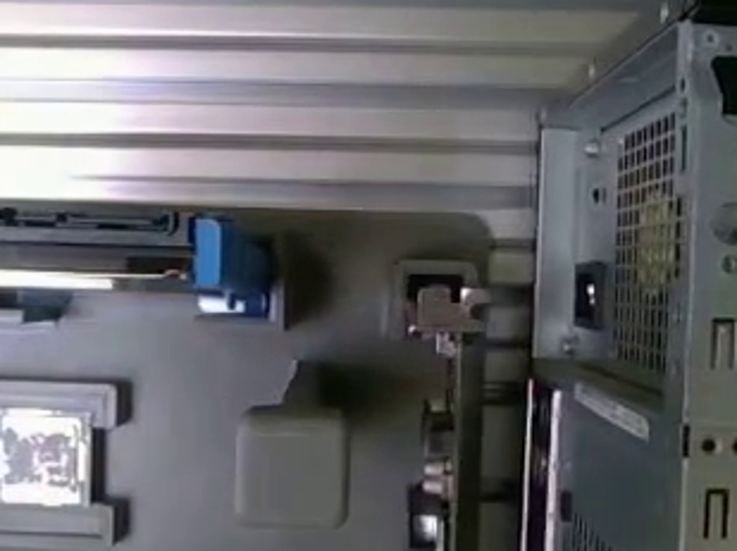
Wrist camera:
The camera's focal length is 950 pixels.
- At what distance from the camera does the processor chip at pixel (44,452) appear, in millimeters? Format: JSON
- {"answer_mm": 360}
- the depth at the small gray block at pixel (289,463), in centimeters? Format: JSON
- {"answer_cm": 23.5}
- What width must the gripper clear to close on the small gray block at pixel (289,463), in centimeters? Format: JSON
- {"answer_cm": 2.8}
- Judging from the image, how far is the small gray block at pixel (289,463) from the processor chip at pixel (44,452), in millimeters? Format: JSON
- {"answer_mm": 161}
